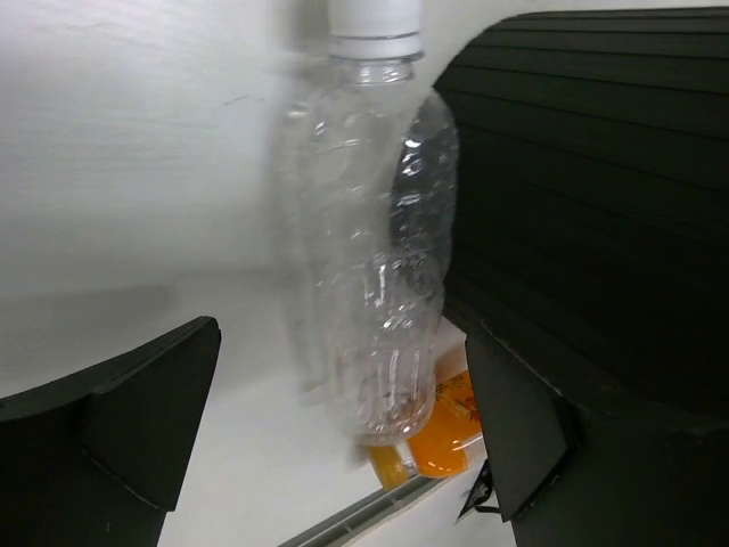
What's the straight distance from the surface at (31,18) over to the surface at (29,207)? That's roughly 2.1 inches.
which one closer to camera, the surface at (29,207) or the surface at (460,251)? Pretty sure it's the surface at (29,207).
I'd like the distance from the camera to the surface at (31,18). The depth is 4.6 inches.
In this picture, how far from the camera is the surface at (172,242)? About 6.7 inches.
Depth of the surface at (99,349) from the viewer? Somewhere near 6.8 inches.
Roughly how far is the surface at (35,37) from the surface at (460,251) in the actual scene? Around 6.9 inches.
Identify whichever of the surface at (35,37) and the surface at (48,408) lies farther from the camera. The surface at (35,37) is further.
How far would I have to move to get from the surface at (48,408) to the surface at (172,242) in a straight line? Approximately 4.1 inches.
